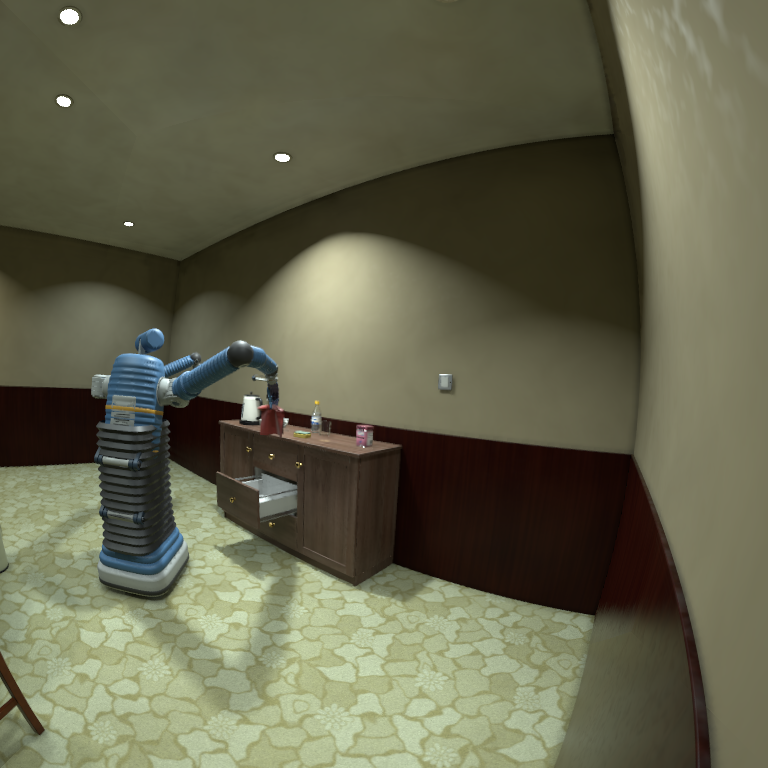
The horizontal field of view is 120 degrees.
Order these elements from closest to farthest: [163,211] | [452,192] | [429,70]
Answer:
[429,70] < [452,192] < [163,211]

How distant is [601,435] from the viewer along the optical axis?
5.076 ft

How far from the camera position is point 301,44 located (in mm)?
1101

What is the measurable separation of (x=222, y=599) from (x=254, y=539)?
800 millimetres

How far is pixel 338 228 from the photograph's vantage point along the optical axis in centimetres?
256.0

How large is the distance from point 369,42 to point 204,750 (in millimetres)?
2716

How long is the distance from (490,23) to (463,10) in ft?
0.420

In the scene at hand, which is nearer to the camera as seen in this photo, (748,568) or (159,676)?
(748,568)

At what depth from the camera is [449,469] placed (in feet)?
6.542

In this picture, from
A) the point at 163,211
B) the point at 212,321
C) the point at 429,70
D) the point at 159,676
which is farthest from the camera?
the point at 212,321

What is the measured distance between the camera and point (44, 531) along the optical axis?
1615mm

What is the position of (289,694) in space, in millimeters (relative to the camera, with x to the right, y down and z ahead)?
(-349, 1148, 980)

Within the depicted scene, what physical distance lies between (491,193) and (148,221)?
320.9 cm

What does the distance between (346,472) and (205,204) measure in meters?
2.605

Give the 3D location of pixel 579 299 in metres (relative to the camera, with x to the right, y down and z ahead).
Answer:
(0.979, -0.423, 1.623)

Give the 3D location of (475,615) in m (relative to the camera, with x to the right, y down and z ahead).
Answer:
(0.472, 1.193, 1.588)

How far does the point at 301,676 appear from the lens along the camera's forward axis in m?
1.092

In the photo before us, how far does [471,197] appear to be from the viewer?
1.961 meters

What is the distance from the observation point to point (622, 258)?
1.485 meters

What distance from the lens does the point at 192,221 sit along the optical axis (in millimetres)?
3037

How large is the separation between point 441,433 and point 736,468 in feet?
5.895

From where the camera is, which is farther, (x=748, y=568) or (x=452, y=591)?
(x=452, y=591)

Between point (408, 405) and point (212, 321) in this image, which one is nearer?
point (408, 405)
